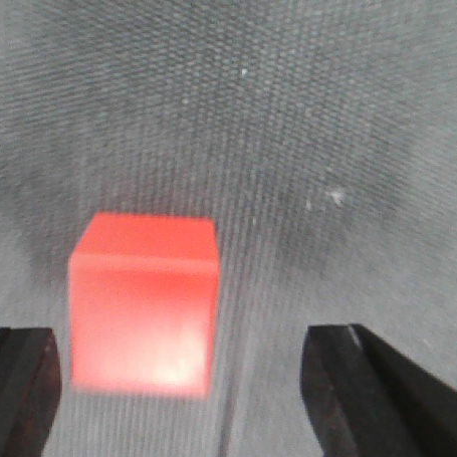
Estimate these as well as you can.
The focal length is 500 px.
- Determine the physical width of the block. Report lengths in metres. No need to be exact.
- approx. 0.03 m
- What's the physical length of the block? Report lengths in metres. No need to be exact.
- approx. 0.04 m
